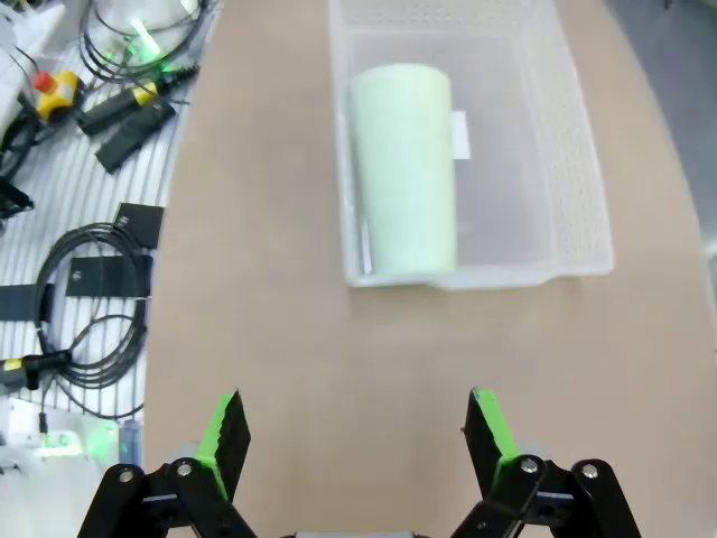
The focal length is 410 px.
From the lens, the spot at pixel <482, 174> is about 378 millimeters away.
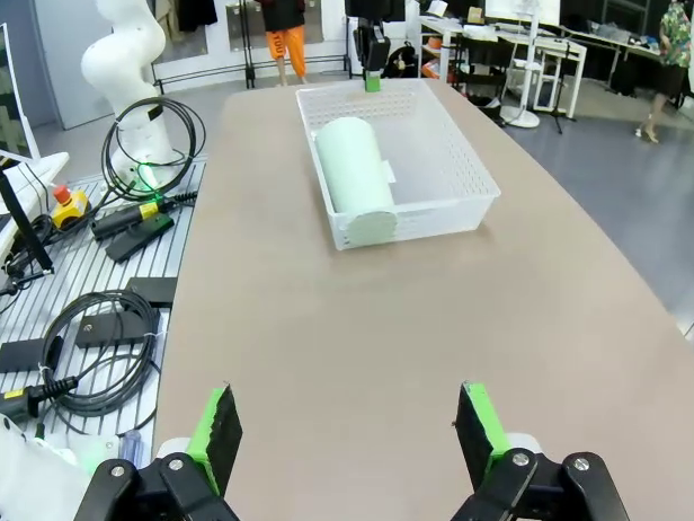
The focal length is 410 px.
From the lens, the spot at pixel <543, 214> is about 559 millimeters away.
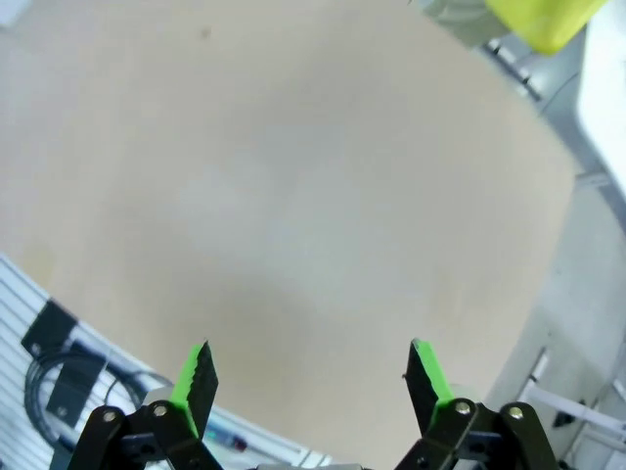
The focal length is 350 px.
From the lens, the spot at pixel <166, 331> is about 349 millimeters away.
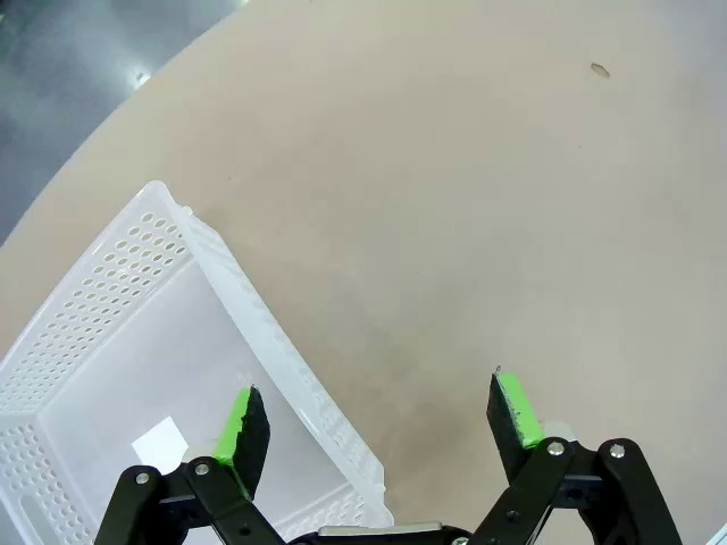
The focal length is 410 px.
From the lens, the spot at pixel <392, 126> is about 256 millimeters away.
